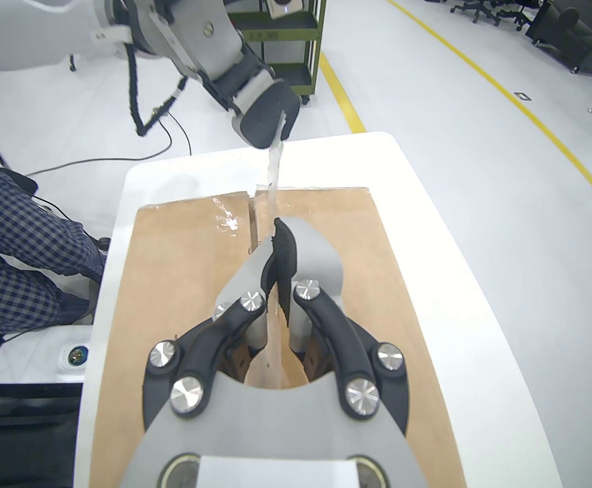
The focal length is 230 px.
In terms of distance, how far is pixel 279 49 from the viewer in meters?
1.366

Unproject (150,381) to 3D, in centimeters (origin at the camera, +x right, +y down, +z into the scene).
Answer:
(-4.1, 3.9, 6.3)

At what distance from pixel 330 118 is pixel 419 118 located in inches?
24.41

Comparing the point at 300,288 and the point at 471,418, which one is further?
the point at 471,418

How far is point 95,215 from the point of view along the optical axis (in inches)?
39.74

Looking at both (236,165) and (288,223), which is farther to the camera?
(236,165)

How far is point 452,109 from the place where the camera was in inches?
62.16

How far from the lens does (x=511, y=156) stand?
4.580 ft

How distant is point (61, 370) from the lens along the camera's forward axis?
19.47 inches

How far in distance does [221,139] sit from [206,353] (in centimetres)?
143.1

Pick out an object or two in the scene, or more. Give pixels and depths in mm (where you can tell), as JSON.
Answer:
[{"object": "green cart", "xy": [292, 39], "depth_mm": 1120}, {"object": "brown cardboard box", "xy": [370, 280]}]

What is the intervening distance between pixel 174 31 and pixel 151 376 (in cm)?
18.6

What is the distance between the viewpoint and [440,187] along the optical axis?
1254 millimetres

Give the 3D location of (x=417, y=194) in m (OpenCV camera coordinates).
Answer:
(0.230, -0.096, 0.439)

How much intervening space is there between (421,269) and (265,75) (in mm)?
353

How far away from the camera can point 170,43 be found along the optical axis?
0.141 meters

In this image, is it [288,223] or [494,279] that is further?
[494,279]

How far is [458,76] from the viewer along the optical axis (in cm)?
178.6
